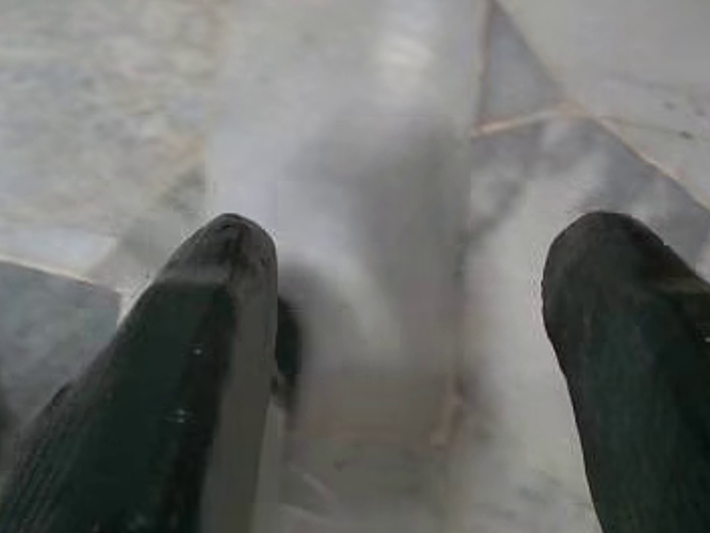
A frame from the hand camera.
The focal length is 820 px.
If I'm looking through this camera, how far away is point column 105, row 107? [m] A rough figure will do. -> Somewhere near 0.66m.
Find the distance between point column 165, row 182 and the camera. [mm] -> Around 661mm.
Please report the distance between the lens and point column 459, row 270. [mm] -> 653mm.
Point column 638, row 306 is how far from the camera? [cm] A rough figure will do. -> Roughly 8cm from the viewpoint.
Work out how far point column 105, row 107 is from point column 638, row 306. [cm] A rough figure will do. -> Best guess: 64cm.
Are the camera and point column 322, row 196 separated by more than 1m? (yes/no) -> No
